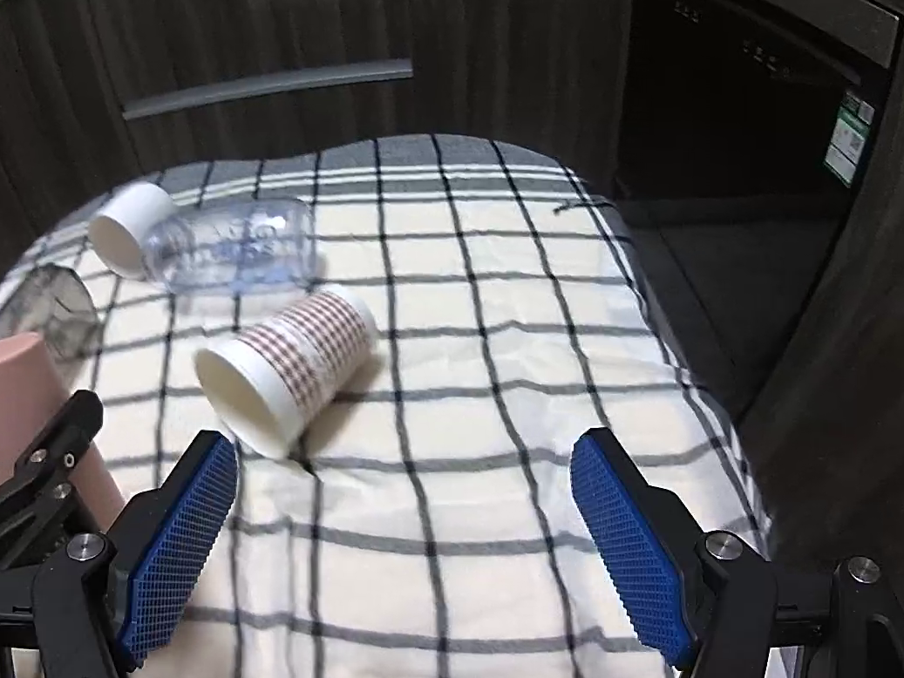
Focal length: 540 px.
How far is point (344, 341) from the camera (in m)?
0.301
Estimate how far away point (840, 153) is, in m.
0.374
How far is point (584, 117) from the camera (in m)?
0.994
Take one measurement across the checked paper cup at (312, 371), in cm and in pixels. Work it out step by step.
Physical size ≈ 10.5 cm
Opposite edges: (219, 417), (375, 341)
Size in the image = √((375 − 219)² + (417 − 341)²) = 174 px
